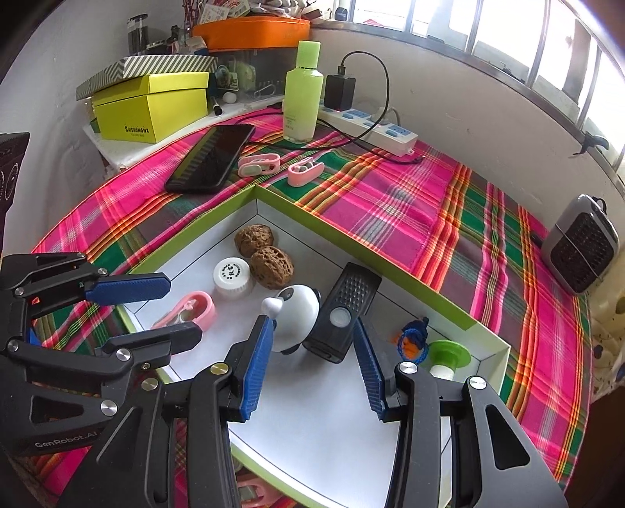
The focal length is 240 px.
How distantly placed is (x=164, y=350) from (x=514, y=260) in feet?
1.163

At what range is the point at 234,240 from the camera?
0.643 ft

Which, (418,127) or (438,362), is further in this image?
(418,127)

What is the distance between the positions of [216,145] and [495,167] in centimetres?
52.6

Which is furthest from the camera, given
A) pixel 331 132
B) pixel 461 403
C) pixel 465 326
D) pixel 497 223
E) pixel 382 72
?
pixel 382 72

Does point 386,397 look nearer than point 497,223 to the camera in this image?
Yes

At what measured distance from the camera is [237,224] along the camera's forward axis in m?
0.199

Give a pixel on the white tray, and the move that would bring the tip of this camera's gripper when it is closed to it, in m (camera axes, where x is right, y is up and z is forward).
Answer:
(391, 270), offset (0.053, 0.031, 0.026)

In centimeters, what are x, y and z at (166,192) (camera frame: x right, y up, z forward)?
(-16.6, 8.2, 23.5)

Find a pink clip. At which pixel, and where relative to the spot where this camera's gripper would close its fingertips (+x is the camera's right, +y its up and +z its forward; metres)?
[191, 309], offset (-0.078, 0.006, 0.012)

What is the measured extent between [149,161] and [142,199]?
4.08 inches

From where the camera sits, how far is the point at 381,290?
17.3 centimetres

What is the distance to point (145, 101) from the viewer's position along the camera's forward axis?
0.823 feet

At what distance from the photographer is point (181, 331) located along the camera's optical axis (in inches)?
4.13

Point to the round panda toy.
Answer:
[299,309]

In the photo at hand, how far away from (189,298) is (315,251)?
0.103m

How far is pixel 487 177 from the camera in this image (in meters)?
0.393

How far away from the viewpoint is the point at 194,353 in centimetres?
13.8

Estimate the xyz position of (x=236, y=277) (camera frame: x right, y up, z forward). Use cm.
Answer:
(-4.9, -1.0, 15.5)

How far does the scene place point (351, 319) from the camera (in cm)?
14.0
